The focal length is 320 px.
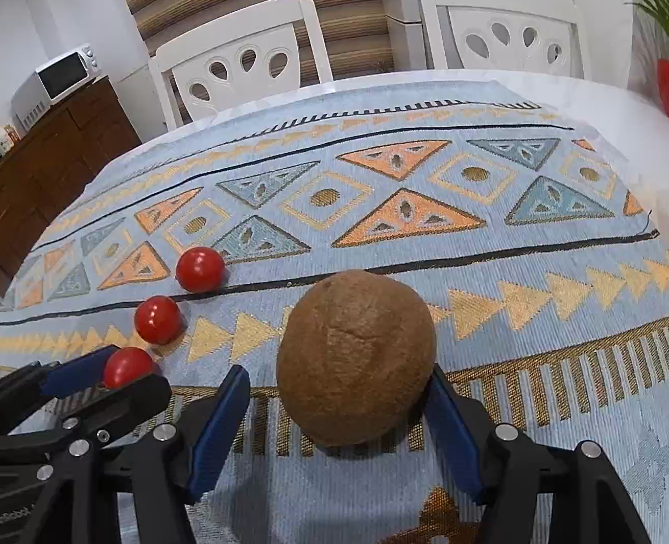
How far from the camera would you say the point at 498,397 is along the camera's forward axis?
4.17 inches

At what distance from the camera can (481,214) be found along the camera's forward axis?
0.17 m

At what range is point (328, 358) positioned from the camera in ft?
0.29

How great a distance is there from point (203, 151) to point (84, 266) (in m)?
0.17

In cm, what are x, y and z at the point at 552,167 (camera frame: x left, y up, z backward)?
(-15.7, 7.7, -17.9)

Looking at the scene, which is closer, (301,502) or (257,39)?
(301,502)

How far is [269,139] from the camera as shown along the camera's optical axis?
276mm

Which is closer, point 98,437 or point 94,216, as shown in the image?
point 98,437

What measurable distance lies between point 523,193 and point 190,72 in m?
0.65

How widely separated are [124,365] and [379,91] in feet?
1.24

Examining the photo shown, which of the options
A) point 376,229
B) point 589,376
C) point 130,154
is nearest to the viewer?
point 589,376

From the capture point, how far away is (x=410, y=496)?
0.297 feet

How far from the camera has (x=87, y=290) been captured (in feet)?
0.70

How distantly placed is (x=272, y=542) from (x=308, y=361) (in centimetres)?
7.9

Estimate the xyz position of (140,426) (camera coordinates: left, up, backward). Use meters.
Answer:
(0.101, -0.078, -0.126)

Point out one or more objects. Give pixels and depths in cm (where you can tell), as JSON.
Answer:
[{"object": "brown kiwi", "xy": [356, 355], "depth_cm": 8.9}, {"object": "wooden sideboard", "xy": [42, 179]}]

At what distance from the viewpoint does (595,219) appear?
0.14m

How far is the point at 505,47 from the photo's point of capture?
0.42m
